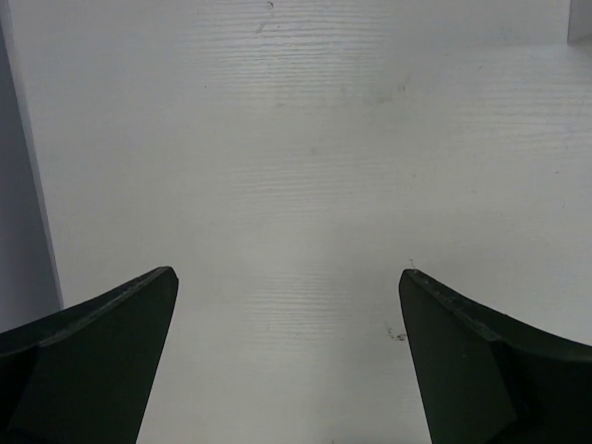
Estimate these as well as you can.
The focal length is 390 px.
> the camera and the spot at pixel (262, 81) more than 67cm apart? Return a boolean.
False
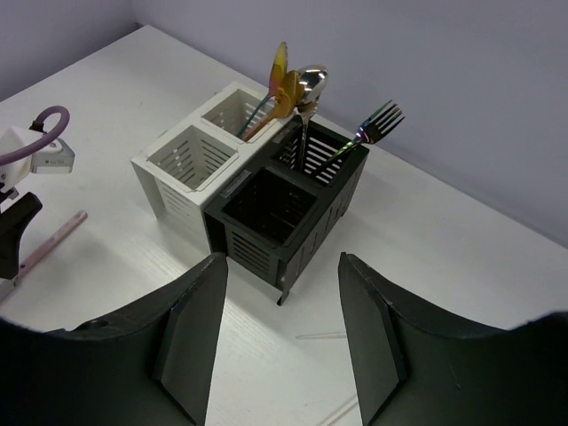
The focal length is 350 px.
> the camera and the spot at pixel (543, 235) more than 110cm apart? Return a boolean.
False
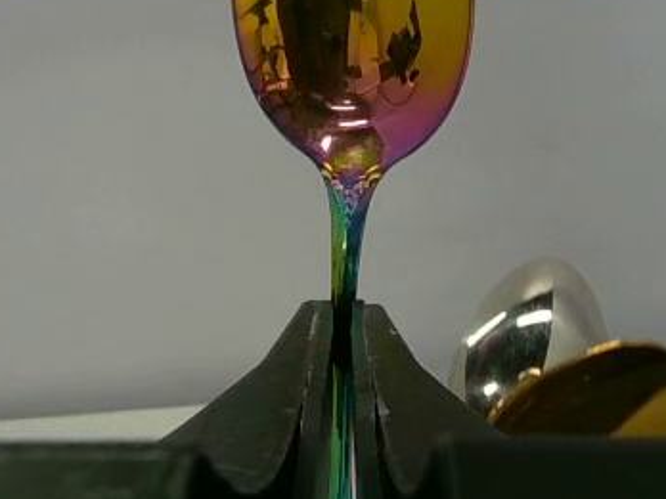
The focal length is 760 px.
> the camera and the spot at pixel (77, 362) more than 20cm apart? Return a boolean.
True
